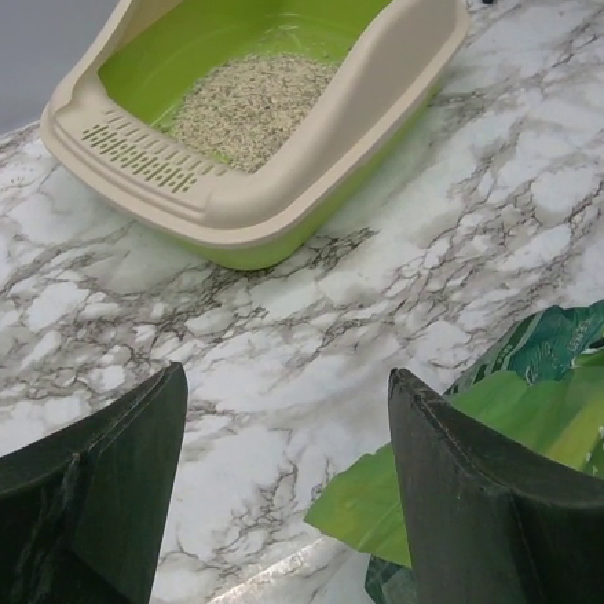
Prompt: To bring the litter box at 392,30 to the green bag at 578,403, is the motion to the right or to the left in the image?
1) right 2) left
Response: 1

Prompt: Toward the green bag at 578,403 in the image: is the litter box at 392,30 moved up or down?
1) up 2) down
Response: 2

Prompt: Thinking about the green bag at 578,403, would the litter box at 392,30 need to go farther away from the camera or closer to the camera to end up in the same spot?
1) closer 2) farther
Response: 1

